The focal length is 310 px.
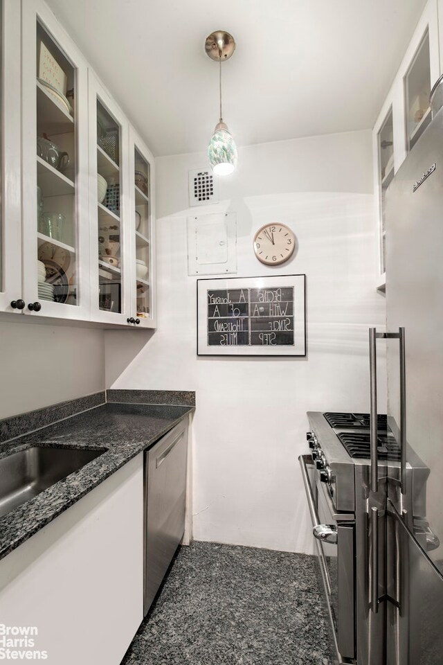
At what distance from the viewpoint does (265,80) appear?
1.47 metres

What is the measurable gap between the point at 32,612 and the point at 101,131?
181 cm

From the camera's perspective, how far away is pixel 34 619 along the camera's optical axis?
2.46 feet

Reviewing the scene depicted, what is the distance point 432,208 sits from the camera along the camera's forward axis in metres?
0.69

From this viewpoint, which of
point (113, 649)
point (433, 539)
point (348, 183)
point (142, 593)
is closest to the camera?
point (433, 539)

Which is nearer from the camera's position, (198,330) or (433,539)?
(433,539)

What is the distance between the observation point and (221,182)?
2.02 meters

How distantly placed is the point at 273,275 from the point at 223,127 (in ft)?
2.83

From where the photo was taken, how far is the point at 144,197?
1953mm

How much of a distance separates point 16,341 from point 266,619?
5.72 feet

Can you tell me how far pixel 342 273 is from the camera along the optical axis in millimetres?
1872

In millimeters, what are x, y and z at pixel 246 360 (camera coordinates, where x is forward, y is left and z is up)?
(1966, -162, -180)

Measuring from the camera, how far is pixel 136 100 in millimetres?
1619

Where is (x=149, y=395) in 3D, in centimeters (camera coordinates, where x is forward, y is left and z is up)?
(210, 50, -43)

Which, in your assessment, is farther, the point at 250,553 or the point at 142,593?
the point at 250,553

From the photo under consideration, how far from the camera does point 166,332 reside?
6.88 ft

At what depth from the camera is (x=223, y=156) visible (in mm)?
1350

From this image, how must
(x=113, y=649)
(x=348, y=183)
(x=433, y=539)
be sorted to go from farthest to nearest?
(x=348, y=183), (x=113, y=649), (x=433, y=539)

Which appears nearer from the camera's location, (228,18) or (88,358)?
(228,18)

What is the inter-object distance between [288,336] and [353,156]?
1160 millimetres

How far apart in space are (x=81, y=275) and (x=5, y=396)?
64cm

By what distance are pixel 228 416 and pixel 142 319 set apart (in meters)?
0.82

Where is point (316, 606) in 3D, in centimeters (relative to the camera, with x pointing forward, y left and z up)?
(149, -46, -133)
